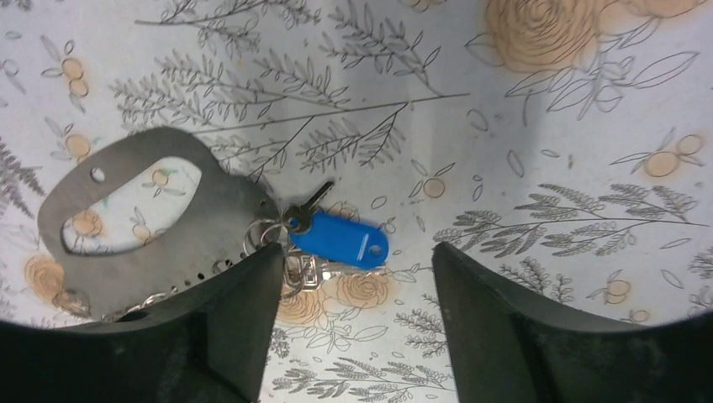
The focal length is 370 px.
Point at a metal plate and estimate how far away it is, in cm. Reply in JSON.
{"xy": [117, 279], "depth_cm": 20.5}
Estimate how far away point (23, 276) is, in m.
0.219
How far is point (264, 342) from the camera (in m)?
0.122
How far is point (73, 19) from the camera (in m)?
0.151
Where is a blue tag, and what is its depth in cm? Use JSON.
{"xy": [347, 243], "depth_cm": 17.0}
